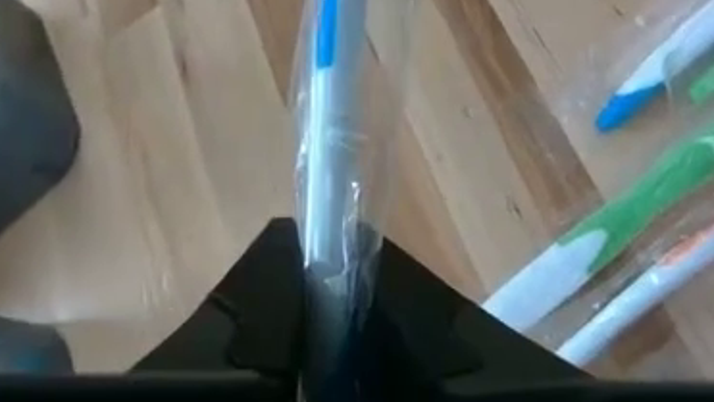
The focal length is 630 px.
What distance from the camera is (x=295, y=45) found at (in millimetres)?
259

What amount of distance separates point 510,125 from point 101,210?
18.7 cm

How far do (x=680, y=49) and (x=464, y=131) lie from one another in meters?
0.07

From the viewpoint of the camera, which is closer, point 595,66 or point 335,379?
point 335,379

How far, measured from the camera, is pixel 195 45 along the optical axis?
0.28m

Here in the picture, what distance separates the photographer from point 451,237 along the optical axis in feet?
0.72

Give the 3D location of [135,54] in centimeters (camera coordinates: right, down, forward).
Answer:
(-11.0, -7.3, 29.6)

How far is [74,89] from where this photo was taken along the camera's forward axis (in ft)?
1.01

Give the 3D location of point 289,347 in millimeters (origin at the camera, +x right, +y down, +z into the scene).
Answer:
(-7, 15, 65)

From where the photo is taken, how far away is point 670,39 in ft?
0.67

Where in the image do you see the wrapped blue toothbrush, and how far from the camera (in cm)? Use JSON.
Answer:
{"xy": [322, 210], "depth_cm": 8.9}

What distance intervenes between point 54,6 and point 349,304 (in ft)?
1.06

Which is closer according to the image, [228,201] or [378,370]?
[378,370]

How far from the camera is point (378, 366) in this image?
0.08 meters

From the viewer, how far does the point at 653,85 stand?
0.673 ft

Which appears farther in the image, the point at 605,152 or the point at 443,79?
the point at 443,79

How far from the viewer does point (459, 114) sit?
227 millimetres
